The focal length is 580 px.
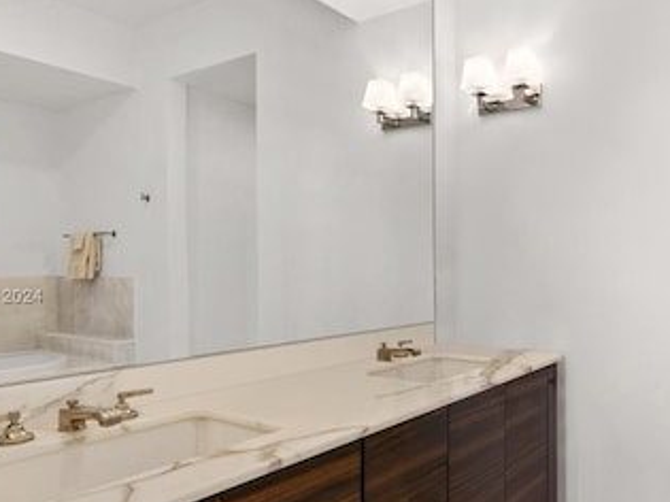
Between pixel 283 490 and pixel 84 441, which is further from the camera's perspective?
pixel 84 441

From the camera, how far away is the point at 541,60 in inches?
91.3

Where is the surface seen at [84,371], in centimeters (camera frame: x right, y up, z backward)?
(-56, -29, -147)

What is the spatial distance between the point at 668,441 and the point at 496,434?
0.77m

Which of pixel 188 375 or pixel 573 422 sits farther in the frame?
pixel 573 422

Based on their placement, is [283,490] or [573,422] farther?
[573,422]

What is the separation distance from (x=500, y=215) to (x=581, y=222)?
0.36 metres

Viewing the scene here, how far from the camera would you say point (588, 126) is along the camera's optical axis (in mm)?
2163

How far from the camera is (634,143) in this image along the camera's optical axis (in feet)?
6.68

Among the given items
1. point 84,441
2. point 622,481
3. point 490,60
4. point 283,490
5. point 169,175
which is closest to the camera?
point 283,490

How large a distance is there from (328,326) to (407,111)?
0.96 metres

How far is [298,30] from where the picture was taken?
2.01 metres

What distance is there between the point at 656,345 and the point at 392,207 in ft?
3.81

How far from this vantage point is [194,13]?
67.4 inches

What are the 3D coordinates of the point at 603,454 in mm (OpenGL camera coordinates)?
(1056, -803, -2048)

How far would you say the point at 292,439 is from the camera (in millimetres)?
1151

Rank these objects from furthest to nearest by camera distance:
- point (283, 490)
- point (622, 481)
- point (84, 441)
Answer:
point (622, 481) → point (84, 441) → point (283, 490)

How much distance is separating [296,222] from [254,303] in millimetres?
322

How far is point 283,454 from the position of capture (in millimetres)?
1062

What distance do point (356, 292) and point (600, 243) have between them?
38.3 inches

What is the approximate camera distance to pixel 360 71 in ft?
7.43

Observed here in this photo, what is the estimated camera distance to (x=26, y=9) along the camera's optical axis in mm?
1425

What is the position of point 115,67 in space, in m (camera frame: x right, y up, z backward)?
(-0.50, 0.43, -1.55)
